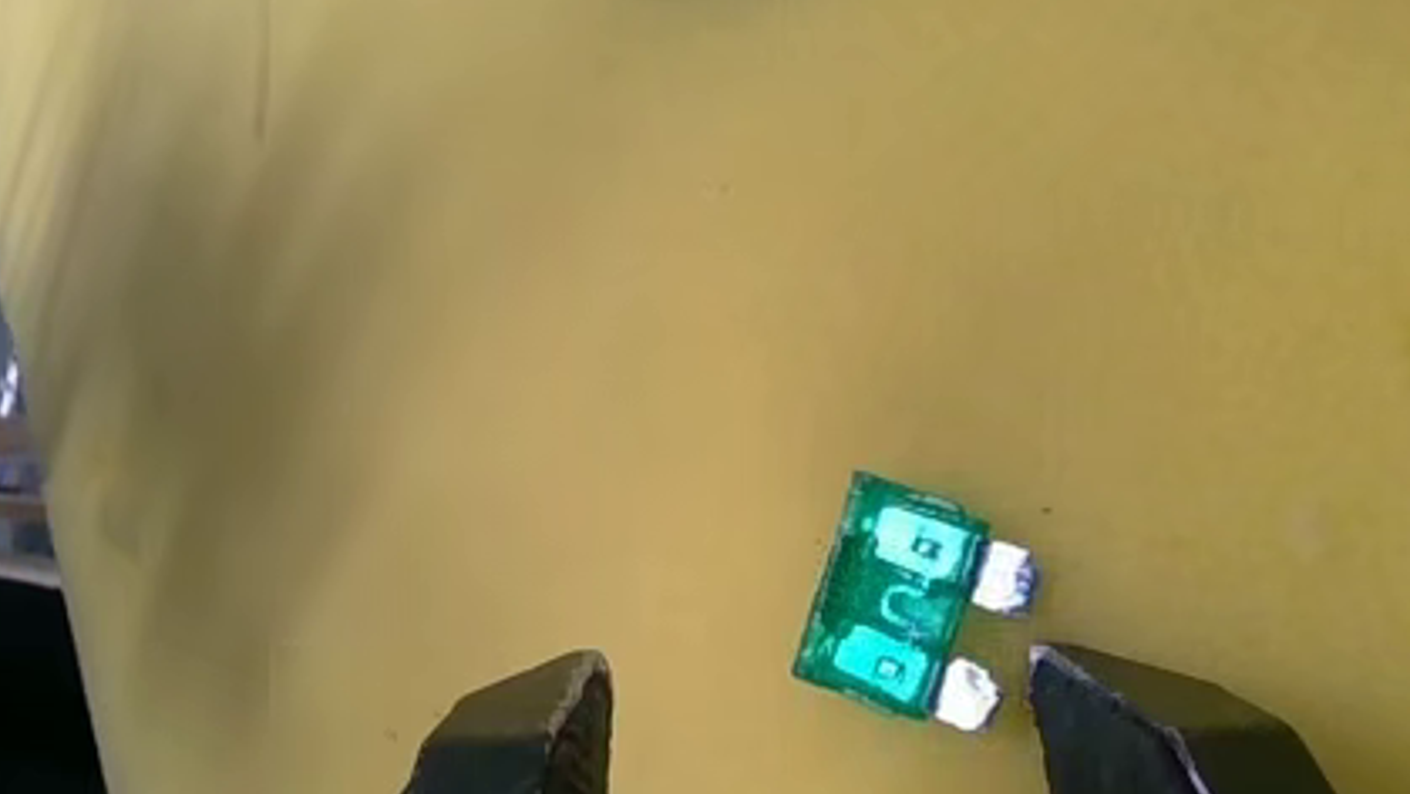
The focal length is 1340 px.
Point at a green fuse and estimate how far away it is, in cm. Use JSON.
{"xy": [896, 603], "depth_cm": 11.6}
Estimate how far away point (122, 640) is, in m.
0.27
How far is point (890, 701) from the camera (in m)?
0.12
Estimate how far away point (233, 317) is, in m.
0.24
